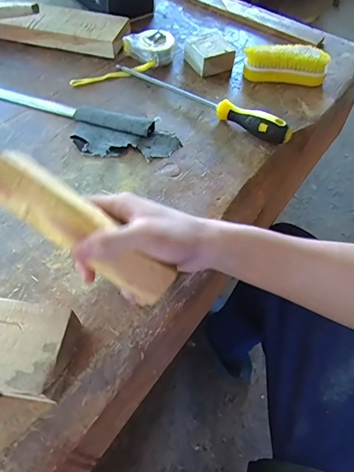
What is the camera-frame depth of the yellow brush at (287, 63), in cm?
56.6
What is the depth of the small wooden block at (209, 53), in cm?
58.6
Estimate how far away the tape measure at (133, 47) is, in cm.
56.4
